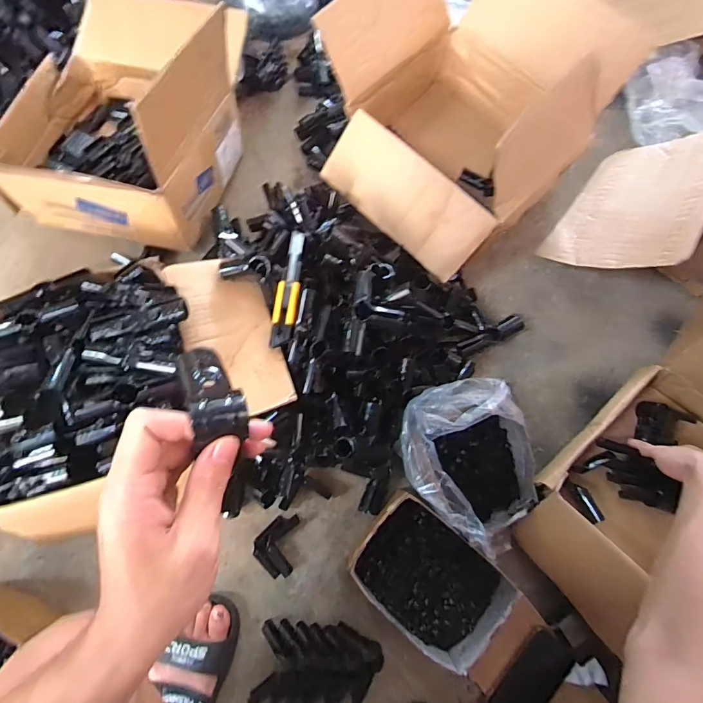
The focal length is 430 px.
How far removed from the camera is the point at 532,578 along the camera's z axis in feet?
2.21

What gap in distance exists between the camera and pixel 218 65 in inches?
26.66

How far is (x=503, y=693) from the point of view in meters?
0.75

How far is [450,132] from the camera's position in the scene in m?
0.93

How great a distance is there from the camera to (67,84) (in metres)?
0.78

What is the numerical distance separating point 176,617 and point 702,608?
16.10 inches

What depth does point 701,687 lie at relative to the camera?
305mm

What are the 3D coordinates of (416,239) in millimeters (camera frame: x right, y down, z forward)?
(117, -201, 761)

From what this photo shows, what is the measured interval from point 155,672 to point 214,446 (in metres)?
0.56

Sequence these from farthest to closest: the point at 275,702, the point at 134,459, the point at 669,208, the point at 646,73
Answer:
the point at 646,73
the point at 669,208
the point at 275,702
the point at 134,459

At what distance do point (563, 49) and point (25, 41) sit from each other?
39.72 inches

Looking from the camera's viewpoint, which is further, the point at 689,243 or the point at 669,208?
the point at 669,208

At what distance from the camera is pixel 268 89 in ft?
3.04

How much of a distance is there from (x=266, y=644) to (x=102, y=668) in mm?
509

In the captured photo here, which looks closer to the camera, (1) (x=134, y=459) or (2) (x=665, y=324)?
(1) (x=134, y=459)

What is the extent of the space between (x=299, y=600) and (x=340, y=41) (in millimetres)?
887

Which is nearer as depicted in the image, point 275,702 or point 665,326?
point 275,702

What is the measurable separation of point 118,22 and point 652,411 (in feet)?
3.69

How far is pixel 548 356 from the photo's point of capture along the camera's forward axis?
0.78 metres

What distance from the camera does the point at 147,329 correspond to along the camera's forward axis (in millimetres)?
591

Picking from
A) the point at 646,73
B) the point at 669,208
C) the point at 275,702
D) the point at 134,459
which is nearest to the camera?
the point at 134,459

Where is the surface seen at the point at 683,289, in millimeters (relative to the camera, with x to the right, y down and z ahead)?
(602, -113, 772)

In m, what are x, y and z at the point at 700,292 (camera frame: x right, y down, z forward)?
(0.634, -0.107, 0.773)
